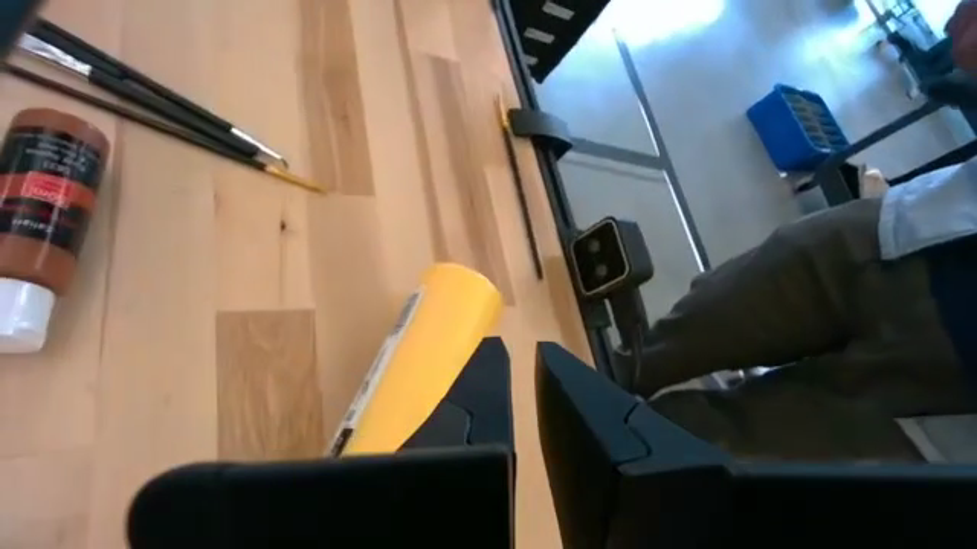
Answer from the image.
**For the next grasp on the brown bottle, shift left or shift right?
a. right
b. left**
b

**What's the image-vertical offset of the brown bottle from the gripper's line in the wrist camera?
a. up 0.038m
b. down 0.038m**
a

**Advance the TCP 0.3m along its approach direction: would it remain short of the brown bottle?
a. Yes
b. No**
b

